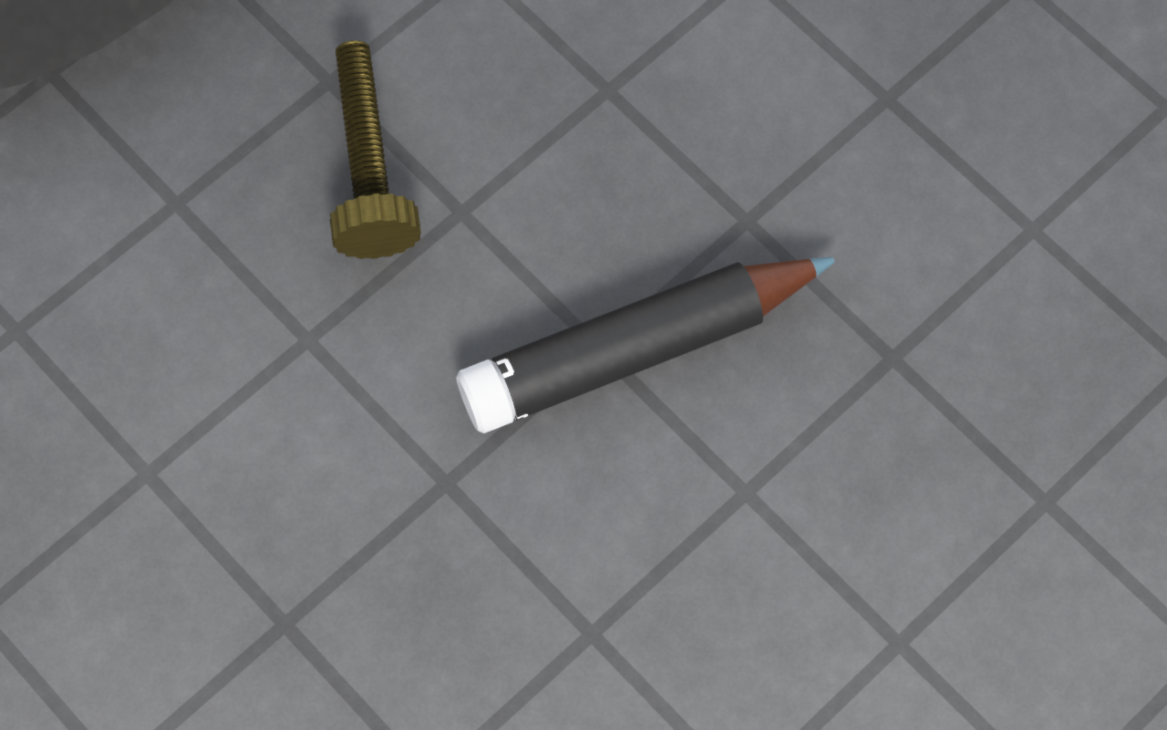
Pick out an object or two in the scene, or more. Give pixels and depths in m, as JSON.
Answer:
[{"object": "marker", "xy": [628, 339], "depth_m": 0.476}]

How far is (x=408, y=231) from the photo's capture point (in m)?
0.487

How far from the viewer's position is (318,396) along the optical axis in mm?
486

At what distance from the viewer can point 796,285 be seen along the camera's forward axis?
1.595 feet

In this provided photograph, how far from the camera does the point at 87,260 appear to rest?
0.497 metres

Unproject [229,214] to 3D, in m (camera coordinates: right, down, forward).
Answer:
(-0.078, -0.033, 0.501)

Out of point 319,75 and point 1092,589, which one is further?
point 319,75

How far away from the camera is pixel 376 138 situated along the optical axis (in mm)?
496

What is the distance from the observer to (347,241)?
19.19 inches

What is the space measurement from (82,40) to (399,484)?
0.397 feet

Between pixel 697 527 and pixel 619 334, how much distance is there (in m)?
0.044

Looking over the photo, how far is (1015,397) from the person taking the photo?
48.7 cm

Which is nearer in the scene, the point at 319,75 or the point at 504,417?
the point at 504,417

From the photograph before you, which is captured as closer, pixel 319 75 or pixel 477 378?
pixel 477 378

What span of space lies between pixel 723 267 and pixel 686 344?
1.9 centimetres

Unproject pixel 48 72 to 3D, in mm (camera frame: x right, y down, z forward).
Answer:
(-116, -64, 494)

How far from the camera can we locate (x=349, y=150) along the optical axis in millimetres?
496
